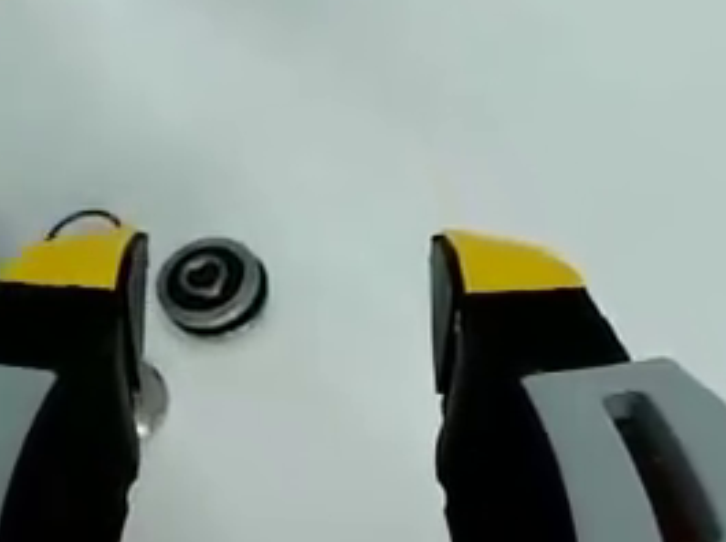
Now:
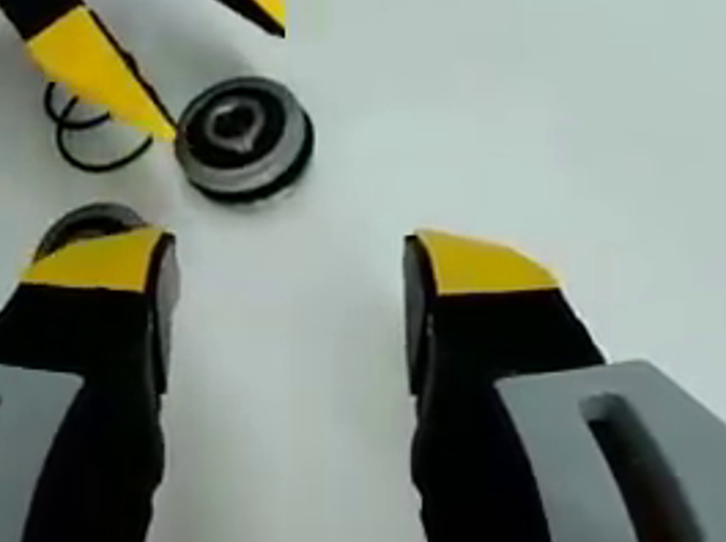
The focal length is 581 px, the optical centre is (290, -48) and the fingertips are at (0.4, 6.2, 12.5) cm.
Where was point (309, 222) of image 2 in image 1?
[268, 346]
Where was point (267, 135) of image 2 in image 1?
[230, 284]
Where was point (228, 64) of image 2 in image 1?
[197, 216]
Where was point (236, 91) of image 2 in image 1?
[204, 250]
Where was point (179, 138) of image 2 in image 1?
[158, 283]
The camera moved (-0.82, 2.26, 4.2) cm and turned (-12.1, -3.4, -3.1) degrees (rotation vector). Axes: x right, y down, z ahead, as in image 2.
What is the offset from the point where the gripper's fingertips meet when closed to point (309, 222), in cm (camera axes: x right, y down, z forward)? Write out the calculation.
Same point in image 1: (268, 346)
Lens distortion: too large to triangulate
Depth by eye: about 15.6 cm
Right of the camera: about 0.5 cm
Down from the camera: about 7.9 cm
Offset = (right, down, depth) - fingertips = (0.5, 7.9, 15.6) - (0.4, 6.2, 12.5) = (0.1, 1.7, 3.1) cm
Would the fingertips close on that exact spot? no
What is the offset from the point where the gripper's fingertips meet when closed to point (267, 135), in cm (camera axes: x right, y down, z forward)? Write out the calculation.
Same point in image 1: (230, 284)
Lens distortion: too large to triangulate
Depth by eye: about 16.4 cm
Right of the camera: about -0.7 cm
Down from the camera: about 5.4 cm
Offset = (right, down, depth) - fingertips = (-0.7, 5.4, 16.4) - (0.4, 6.2, 12.5) = (-1.1, -0.8, 3.9) cm
Would the fingertips close on that exact spot? no
